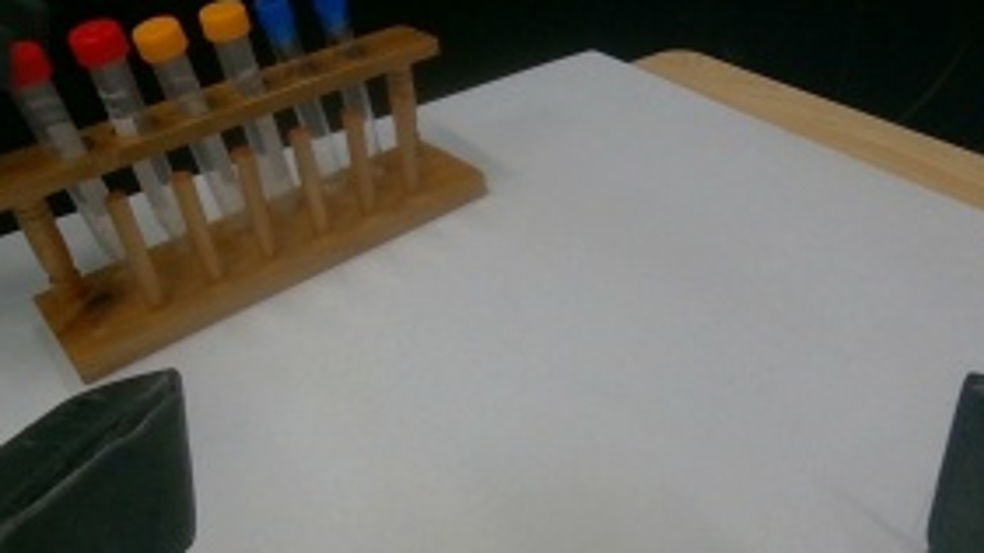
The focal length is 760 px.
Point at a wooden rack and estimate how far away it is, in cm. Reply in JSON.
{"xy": [124, 309], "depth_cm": 36.7}
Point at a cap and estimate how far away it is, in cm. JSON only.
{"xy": [99, 40], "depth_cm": 31.7}
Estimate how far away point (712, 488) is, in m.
0.278
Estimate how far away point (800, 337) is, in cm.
33.6
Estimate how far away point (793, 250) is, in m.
0.387
